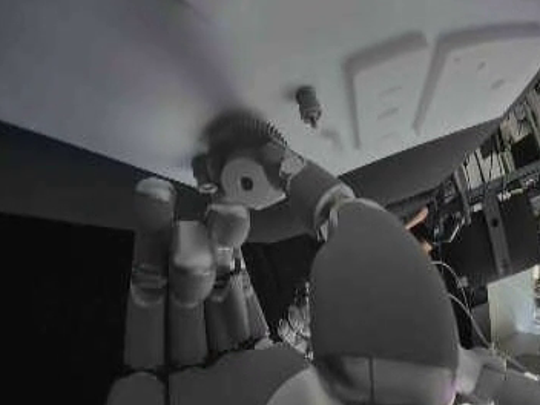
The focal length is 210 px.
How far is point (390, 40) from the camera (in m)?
0.086
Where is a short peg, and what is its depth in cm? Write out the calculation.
Pixel: (309, 100)
Endpoints: (303, 86), (315, 128)
Span in the image = √((315 − 303)² + (128 − 86)²) = 44 px
Actual span ≈ 2.3 cm
Depth = focal length × actual span / span in the image = 210 × 2.3 / 44 = 11.0 cm
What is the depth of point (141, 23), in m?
0.056
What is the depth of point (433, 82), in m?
0.111
